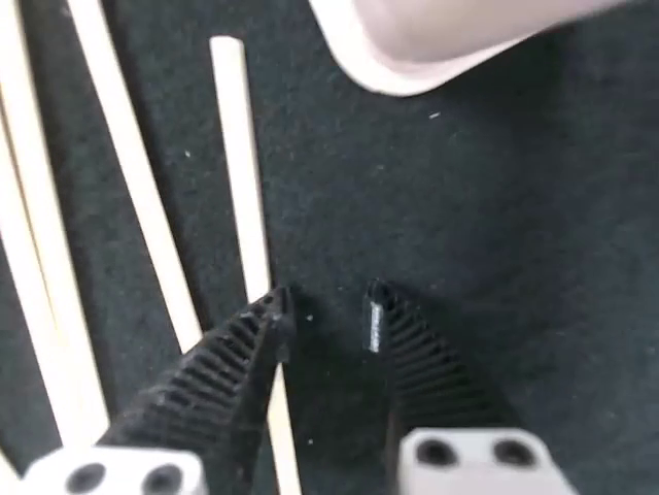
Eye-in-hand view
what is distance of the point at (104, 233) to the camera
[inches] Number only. 4.4
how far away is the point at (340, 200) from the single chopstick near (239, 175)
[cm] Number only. 2.6
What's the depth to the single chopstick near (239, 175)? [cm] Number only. 11.2
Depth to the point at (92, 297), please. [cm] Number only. 11.6
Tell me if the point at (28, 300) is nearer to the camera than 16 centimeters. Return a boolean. True
